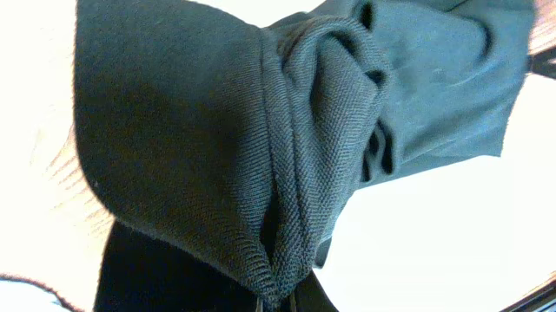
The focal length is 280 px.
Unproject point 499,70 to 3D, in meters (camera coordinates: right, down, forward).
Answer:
(0.212, -0.083, 0.269)

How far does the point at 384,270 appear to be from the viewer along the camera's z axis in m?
0.34

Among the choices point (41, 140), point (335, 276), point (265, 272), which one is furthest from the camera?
point (335, 276)

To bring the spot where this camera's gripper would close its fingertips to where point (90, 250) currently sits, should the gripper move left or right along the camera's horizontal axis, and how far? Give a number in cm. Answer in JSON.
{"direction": "left", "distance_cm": 17.0}

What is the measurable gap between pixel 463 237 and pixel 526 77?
0.20 meters

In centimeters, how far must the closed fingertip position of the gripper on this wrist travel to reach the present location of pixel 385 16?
20.4

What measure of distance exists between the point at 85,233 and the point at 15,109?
0.11 meters

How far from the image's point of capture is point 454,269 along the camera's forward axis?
368mm

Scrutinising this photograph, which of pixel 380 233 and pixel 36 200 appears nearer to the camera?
pixel 36 200

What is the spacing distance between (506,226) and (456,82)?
231 mm

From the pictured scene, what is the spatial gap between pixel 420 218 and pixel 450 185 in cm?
5.0

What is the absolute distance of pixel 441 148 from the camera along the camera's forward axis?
291 mm

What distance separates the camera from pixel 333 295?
1.098 ft

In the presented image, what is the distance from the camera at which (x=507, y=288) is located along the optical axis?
40.3 centimetres

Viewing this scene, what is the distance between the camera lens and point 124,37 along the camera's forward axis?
153mm

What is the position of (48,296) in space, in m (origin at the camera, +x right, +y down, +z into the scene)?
(-0.209, 0.127, 0.253)

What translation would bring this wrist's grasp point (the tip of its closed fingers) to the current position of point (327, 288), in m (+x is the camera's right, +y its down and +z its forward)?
(0.057, 0.120, 0.234)

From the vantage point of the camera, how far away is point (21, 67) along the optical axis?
0.660 feet

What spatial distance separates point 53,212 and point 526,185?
1.686 ft

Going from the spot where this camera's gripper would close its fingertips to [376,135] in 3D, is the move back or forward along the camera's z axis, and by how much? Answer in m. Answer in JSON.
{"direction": "forward", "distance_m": 0.156}

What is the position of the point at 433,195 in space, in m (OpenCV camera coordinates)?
(0.177, 0.044, 0.321)

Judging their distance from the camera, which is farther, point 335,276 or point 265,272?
point 335,276

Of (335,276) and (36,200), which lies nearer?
(36,200)

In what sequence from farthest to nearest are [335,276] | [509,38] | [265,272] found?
[335,276], [509,38], [265,272]

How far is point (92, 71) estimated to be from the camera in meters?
0.15

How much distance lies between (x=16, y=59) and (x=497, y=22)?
15.52 inches

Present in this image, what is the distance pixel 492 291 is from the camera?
0.40m
